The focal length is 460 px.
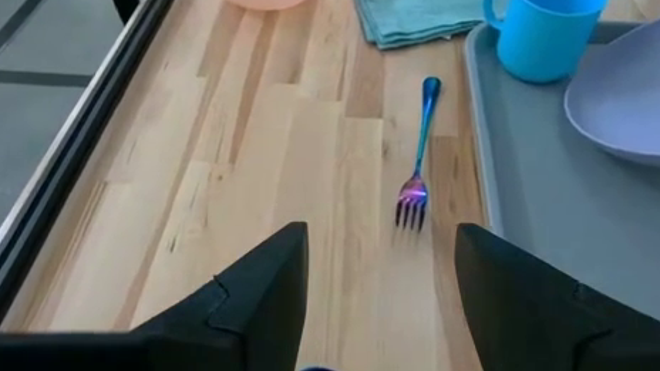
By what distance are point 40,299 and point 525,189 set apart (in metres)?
0.400

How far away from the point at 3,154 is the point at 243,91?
1470mm

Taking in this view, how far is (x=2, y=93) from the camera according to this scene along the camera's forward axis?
1.755 metres

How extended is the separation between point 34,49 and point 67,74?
26.9cm

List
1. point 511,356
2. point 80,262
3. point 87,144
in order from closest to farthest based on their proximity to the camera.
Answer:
1. point 511,356
2. point 80,262
3. point 87,144

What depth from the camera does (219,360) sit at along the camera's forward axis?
0.054m

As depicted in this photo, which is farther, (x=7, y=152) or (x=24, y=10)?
(x=24, y=10)

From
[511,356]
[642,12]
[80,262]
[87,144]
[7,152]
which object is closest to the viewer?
[511,356]

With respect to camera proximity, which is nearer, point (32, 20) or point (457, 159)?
point (457, 159)

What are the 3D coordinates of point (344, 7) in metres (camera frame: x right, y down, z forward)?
(0.019, -0.226, 0.576)

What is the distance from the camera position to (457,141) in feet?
1.434

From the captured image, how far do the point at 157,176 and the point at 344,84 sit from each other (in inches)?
8.31

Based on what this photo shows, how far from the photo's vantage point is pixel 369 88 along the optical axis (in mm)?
485

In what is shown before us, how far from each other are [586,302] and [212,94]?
46.5 cm

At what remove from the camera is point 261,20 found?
565 mm

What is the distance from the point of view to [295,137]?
1.469ft

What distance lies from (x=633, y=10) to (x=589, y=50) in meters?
0.129

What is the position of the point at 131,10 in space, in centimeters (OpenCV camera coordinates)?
(-27.2, -24.1, 63.0)

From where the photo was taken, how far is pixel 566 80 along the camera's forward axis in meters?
0.477

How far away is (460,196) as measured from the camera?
1.311ft

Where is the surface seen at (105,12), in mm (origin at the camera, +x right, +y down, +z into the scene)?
(-1003, -779, 2060)

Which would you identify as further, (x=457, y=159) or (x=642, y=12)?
(x=642, y=12)

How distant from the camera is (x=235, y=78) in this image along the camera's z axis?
0.501m
